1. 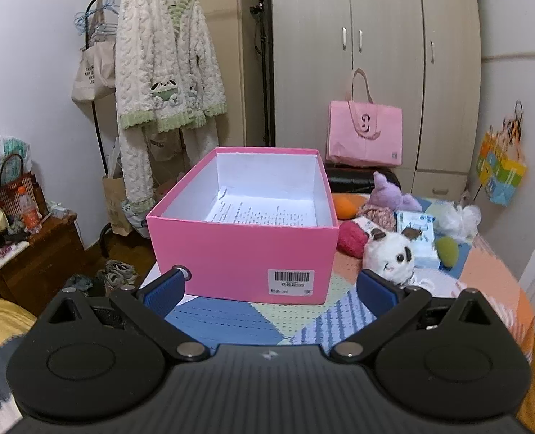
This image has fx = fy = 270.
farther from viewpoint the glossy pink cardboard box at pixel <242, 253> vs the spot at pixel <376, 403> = the glossy pink cardboard box at pixel <242, 253>
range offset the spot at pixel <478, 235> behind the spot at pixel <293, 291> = 11.3 cm
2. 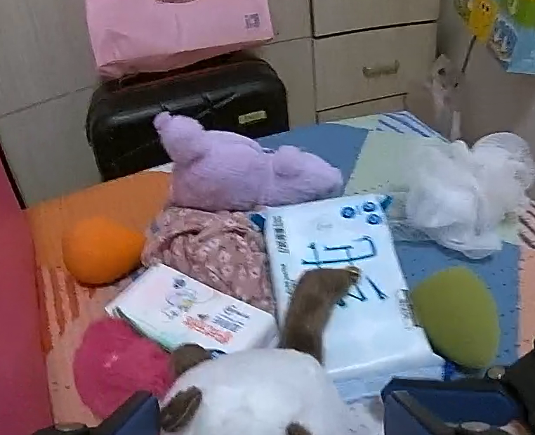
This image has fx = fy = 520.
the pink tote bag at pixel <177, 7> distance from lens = 84.0 cm
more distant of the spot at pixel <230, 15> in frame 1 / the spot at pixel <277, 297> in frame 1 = the spot at pixel <230, 15> in frame 1
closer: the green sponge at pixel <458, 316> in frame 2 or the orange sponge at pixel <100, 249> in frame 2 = the green sponge
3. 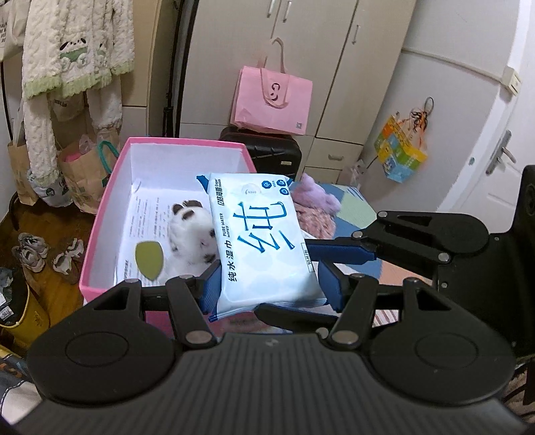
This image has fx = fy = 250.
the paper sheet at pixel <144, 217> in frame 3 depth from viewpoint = 37.3 cm
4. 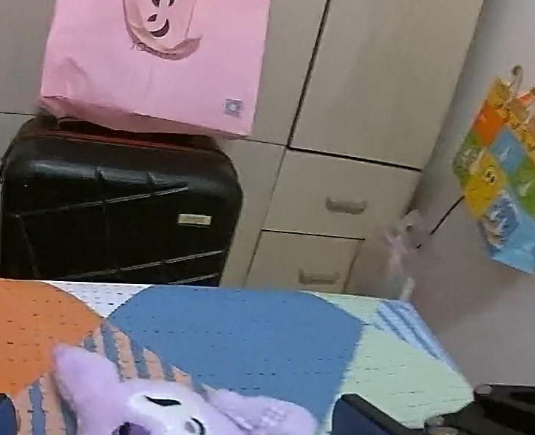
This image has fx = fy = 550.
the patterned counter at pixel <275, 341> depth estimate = 29.1 cm
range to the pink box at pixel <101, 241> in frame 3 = 22.1 cm
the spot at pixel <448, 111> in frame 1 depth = 98.9 cm
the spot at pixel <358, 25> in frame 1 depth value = 88.4 cm
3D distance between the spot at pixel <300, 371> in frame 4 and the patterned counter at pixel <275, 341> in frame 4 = 2.3 cm
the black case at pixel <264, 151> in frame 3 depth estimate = 99.6 cm
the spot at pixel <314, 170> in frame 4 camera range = 109.4 cm
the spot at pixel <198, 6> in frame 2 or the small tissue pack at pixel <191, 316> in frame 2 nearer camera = the small tissue pack at pixel <191, 316> in frame 2
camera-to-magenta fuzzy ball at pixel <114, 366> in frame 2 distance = 20.4 cm
